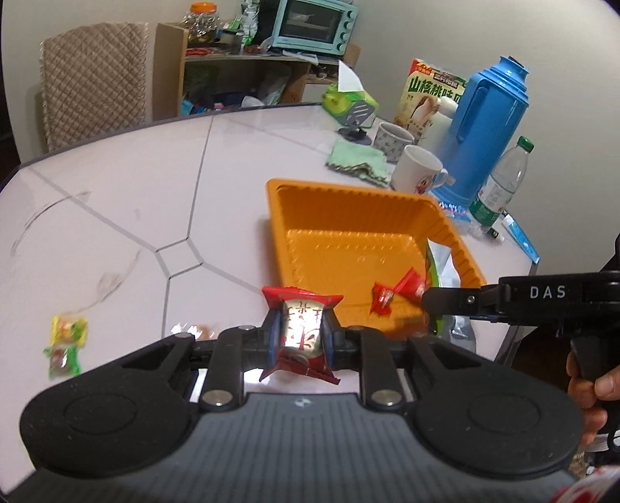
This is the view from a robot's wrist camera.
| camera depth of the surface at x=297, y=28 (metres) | 1.02 |
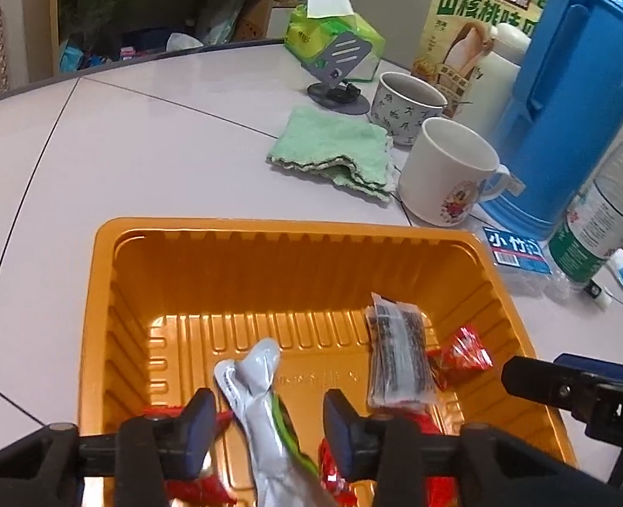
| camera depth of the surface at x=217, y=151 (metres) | 0.42 |
